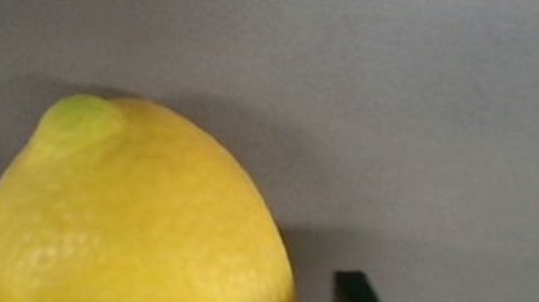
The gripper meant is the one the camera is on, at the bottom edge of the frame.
Is the smooth yellow lemon at 138,274 positioned less than 10cm from the arm's fingertips? True or false?
True.
